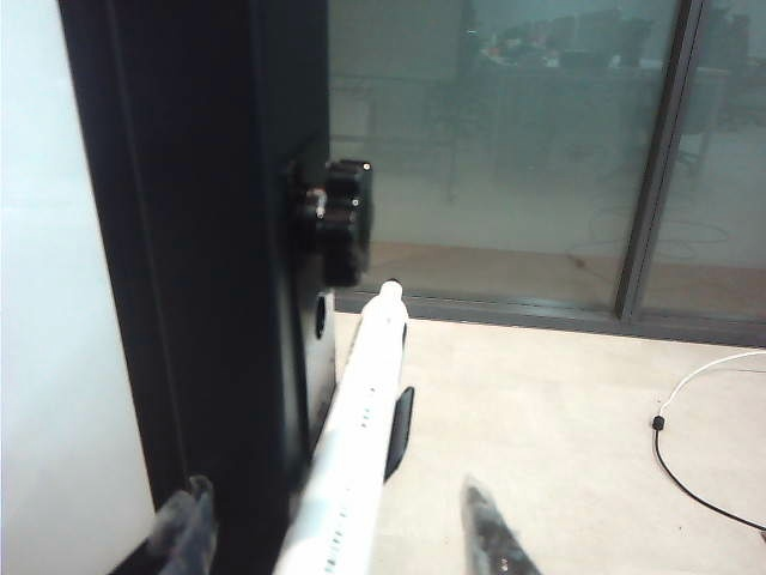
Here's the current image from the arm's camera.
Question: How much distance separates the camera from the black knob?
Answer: I'd say 87 mm.

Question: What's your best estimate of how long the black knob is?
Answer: I'd guess 21 mm.

